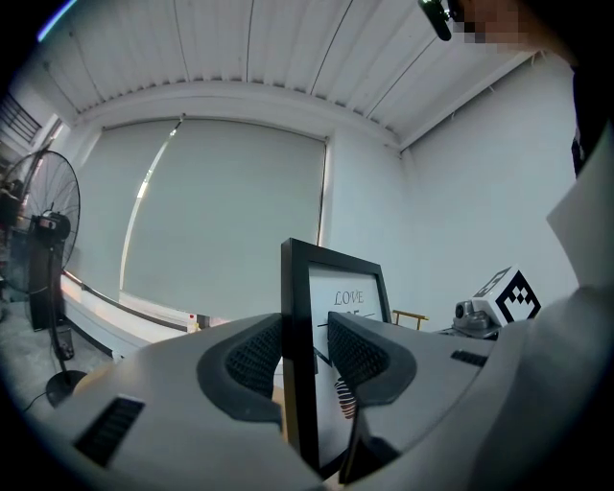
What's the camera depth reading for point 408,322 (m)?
1.5 metres.

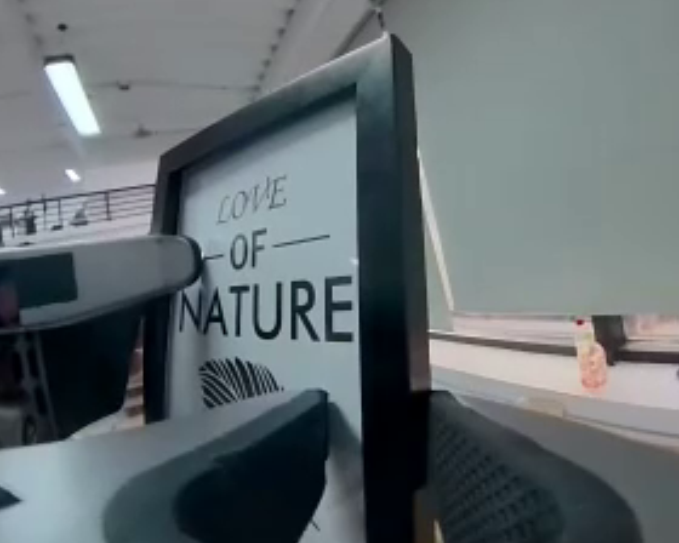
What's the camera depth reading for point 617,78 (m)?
1.1 metres.

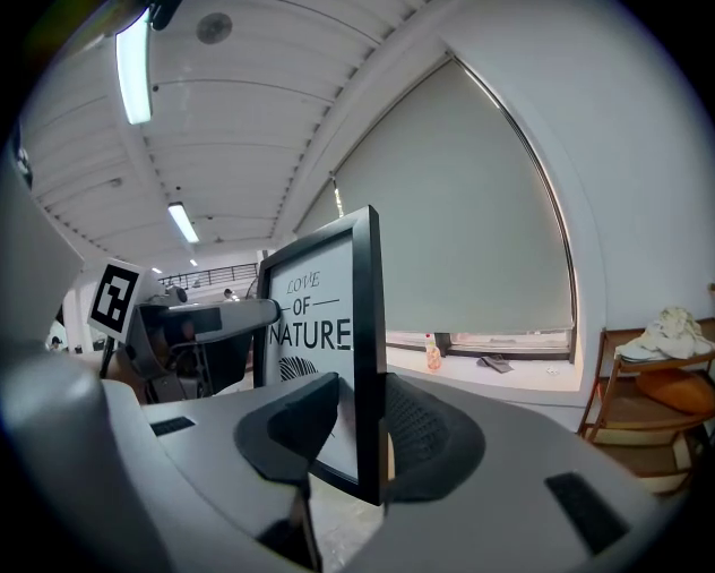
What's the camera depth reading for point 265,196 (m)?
2.9 metres.

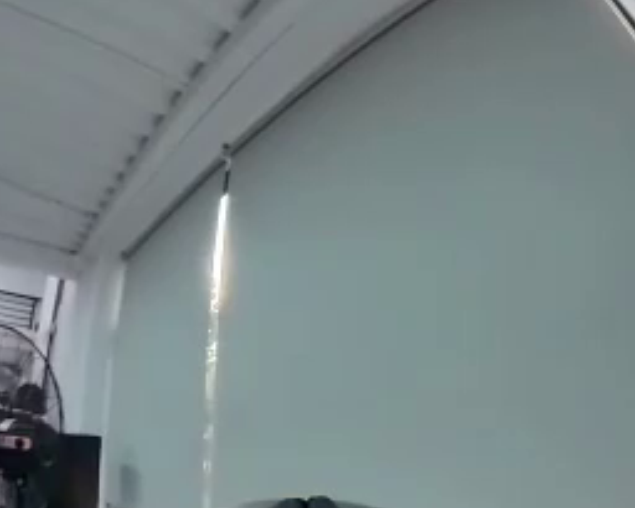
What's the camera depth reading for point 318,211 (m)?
1.6 metres.

